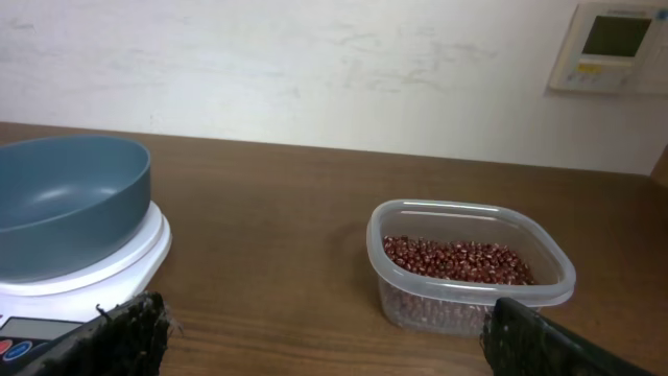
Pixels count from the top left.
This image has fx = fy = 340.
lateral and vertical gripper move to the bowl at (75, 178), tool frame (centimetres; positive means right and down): -27, 7
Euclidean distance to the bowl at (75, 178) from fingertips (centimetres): 38
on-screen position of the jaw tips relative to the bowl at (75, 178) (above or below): below
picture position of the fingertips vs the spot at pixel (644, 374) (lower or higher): higher
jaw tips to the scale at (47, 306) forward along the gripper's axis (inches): 5
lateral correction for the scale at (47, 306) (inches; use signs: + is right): -9
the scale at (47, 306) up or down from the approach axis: down
